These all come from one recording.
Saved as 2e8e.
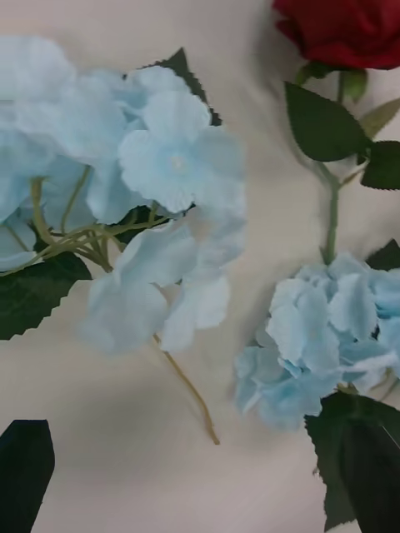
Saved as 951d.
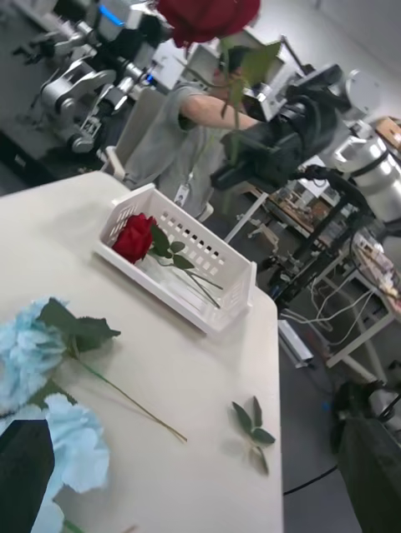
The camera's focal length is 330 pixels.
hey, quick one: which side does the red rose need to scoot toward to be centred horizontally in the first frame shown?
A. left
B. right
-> A.
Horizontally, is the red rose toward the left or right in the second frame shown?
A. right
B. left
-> B.
